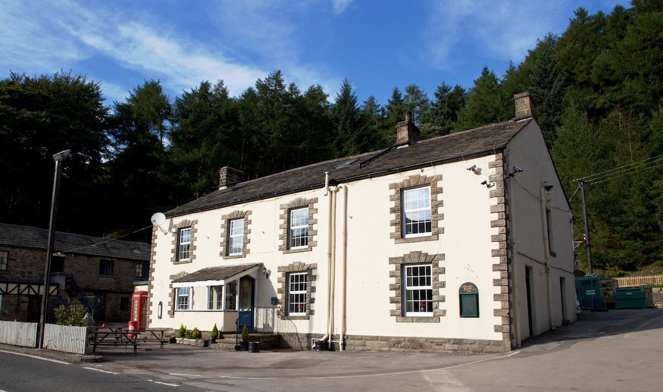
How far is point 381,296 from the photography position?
55.9 feet

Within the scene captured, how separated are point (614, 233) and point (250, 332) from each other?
30.2m

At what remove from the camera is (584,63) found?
160 ft

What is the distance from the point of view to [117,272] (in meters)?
37.4

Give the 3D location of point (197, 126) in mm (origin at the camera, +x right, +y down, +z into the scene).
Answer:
(-12696, -6608, 46969)

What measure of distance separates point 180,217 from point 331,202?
32.7 ft

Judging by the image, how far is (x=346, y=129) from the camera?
4931 centimetres

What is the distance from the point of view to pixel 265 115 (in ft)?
159

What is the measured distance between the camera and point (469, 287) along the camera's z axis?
49.5ft

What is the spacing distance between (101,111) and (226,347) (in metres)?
38.7

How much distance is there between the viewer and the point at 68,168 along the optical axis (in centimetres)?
4628

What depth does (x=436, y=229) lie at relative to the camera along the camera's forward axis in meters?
16.2

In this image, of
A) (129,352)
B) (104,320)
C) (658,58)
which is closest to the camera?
(129,352)

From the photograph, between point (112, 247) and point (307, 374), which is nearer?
point (307, 374)

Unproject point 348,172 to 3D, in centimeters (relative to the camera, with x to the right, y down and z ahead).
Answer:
(67, -97, 2008)

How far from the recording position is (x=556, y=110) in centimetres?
4728

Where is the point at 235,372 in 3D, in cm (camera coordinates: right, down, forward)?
(-235, 434, 1223)

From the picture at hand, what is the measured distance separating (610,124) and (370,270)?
35586mm

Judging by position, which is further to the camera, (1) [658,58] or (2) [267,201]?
(1) [658,58]

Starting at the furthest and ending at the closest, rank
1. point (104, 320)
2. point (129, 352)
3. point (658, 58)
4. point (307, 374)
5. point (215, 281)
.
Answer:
point (658, 58)
point (104, 320)
point (215, 281)
point (129, 352)
point (307, 374)

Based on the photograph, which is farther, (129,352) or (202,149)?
(202,149)

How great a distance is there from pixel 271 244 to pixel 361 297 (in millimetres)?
5147

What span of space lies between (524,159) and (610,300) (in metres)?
15.6
